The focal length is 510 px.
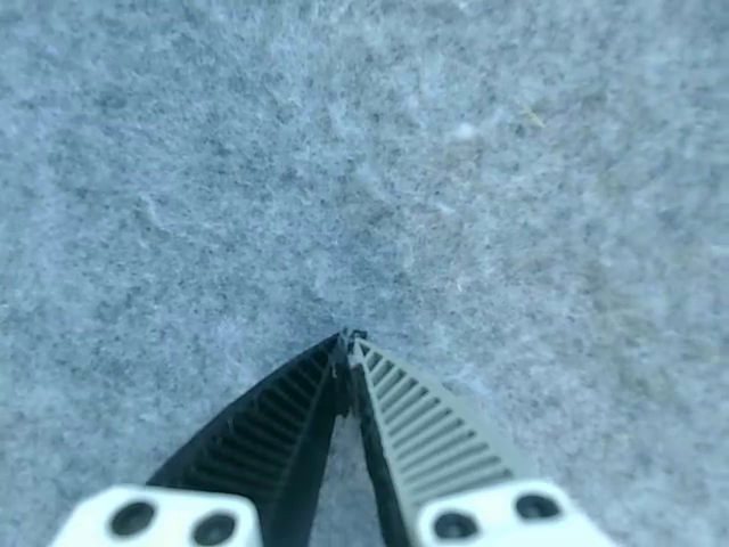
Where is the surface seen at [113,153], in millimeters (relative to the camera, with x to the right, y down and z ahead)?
(-59, -25, 120)

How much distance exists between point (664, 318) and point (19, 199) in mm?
150

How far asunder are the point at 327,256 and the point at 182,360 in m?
0.04

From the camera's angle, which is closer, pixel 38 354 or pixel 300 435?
pixel 300 435

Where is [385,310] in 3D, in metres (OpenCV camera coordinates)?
(0.005, 0.012, 0.118)

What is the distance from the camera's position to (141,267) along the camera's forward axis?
0.12 m

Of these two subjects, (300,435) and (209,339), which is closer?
(300,435)

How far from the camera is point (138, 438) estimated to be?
0.13 metres

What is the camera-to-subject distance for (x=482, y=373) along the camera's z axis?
4.67 inches

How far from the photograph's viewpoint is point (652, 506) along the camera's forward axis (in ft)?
0.39

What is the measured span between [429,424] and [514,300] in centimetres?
3.9

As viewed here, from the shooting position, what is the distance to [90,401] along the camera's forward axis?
126 mm

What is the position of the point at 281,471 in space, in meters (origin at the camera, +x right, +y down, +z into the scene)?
(-0.014, 0.035, 0.086)

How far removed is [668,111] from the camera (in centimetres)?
11.0

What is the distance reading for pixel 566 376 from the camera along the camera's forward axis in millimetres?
117

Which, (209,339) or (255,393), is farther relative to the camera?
(209,339)

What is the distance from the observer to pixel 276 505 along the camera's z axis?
0.08m

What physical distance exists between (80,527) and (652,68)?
0.427 feet

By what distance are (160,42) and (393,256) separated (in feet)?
0.23

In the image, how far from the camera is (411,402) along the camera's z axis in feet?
0.31

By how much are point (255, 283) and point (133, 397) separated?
0.04m
